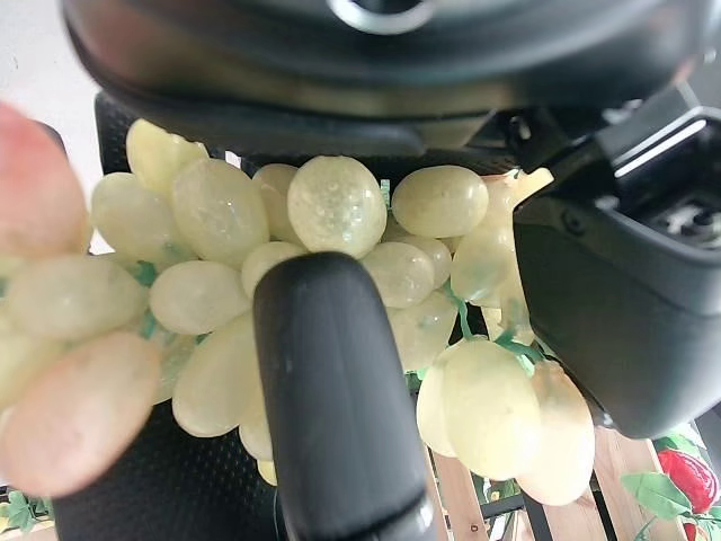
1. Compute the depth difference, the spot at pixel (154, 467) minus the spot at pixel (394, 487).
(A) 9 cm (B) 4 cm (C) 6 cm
B
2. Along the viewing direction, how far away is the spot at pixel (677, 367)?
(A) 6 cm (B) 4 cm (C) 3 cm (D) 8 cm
A
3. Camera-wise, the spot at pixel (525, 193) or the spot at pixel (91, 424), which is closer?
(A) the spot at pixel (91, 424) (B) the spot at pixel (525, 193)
A
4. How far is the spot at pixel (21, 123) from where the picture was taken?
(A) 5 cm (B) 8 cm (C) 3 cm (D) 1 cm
B
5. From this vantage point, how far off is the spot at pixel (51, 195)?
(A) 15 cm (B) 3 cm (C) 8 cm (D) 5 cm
C
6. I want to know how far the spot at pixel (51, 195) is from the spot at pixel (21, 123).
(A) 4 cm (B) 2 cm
B
